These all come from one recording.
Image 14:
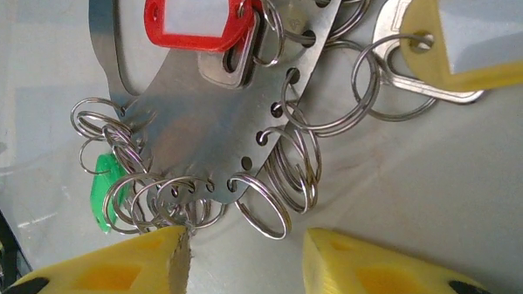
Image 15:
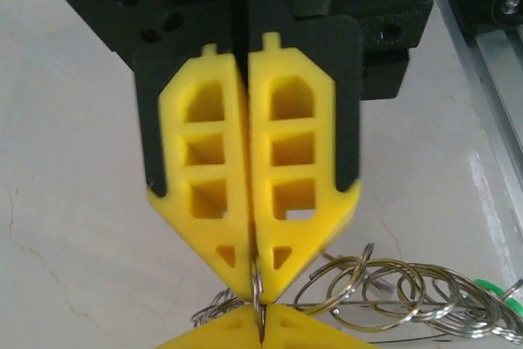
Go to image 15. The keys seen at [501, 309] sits 0.15 meters from the gripper's fingertips.
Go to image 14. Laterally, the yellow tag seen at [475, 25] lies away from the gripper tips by 0.04 meters to the right.
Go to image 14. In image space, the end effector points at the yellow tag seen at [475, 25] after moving up.
